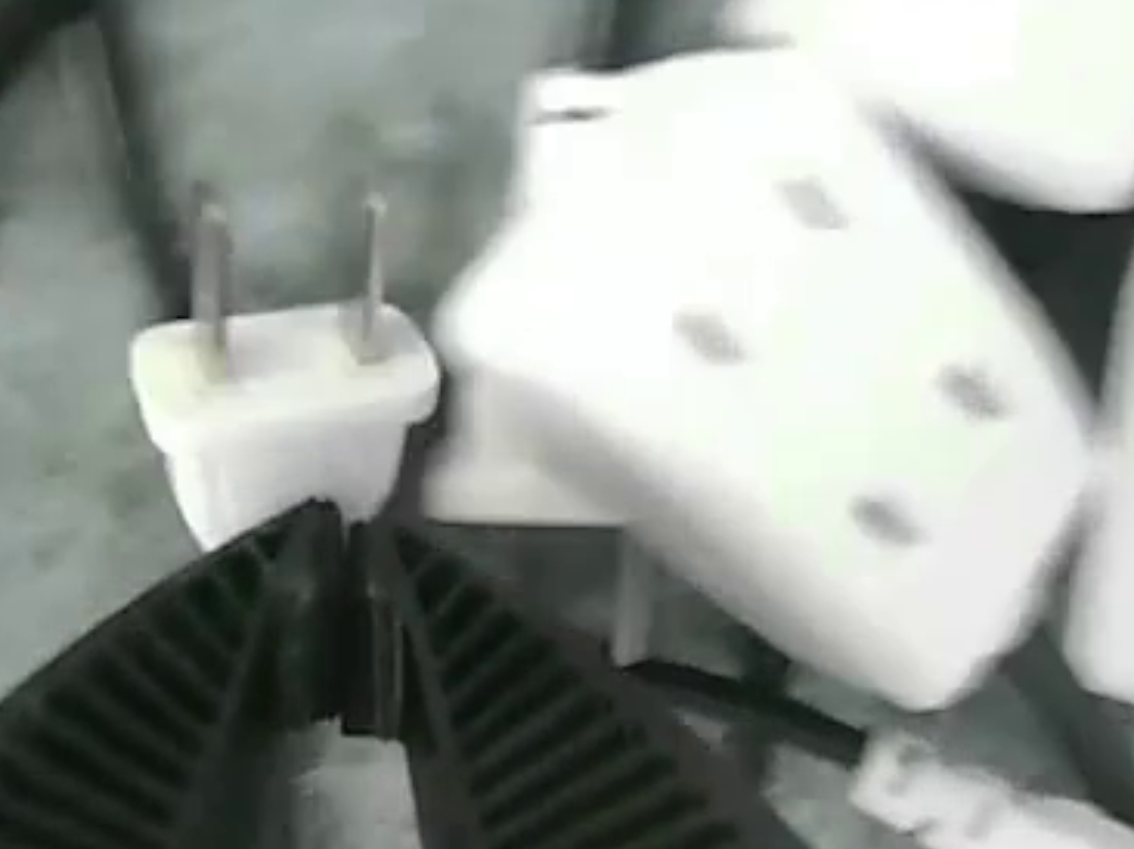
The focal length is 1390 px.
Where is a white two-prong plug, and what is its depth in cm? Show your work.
Position in the image: (283, 407)
Edge pixels: (136, 386), (419, 331)
Span in pixels = √((419 - 136)² + (386 - 331)²) = 288 px
Physical span ≈ 2.5 cm
Distance = focal length · physical span / span in pixels = 1390 · 2.5 / 288 = 12.1 cm
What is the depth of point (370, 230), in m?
0.123
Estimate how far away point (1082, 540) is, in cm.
11.6
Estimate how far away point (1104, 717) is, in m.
0.135
